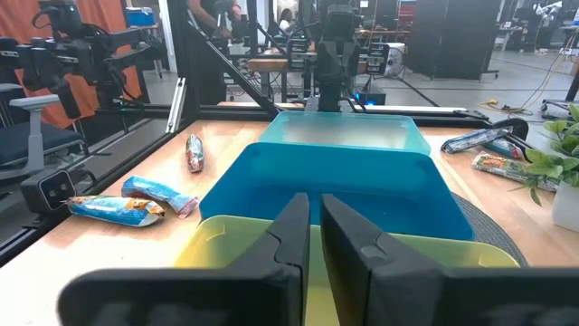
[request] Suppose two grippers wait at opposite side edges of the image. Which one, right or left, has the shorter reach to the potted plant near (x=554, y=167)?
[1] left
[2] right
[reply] 2
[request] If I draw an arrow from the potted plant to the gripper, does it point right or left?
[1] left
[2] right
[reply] 1
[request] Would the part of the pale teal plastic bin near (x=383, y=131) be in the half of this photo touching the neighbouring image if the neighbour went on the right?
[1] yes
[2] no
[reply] 1
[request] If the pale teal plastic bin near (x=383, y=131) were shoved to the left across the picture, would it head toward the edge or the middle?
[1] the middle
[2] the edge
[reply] 1
